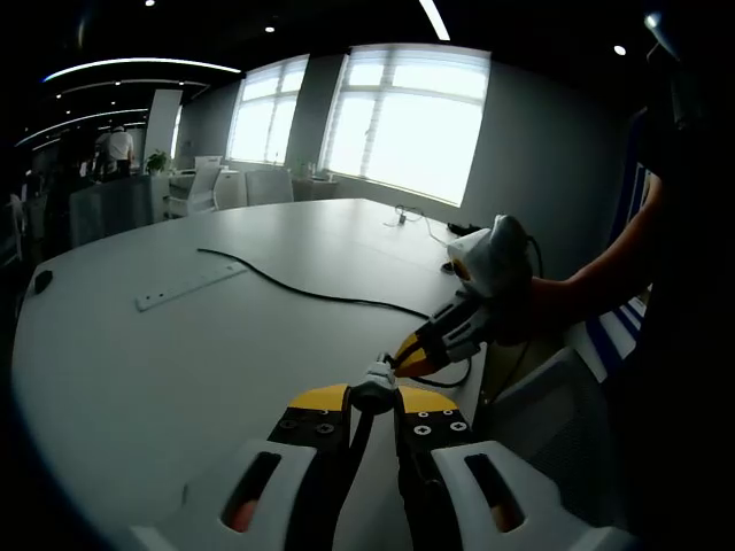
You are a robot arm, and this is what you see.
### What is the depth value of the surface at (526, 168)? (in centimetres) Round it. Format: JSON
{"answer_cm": 174}

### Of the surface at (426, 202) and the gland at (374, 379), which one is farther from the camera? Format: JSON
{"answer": "surface at (426, 202)"}

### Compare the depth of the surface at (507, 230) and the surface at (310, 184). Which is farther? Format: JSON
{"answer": "surface at (310, 184)"}

